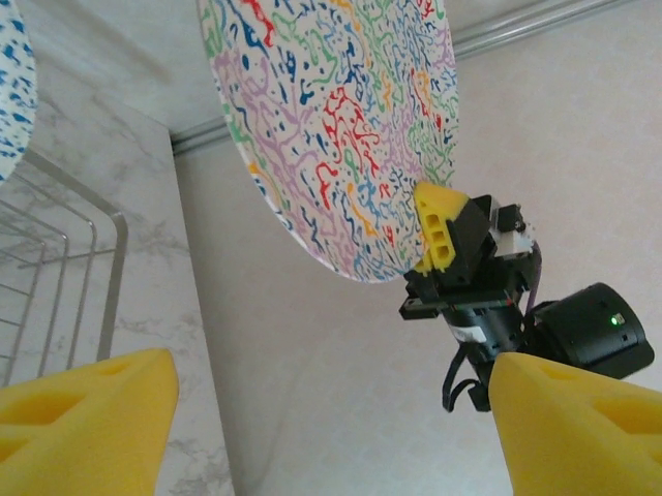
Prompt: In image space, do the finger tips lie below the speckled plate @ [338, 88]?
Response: yes

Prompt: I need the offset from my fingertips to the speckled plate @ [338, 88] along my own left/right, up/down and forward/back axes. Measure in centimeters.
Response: right 0.1 cm, up 4.0 cm and forward 16.2 cm

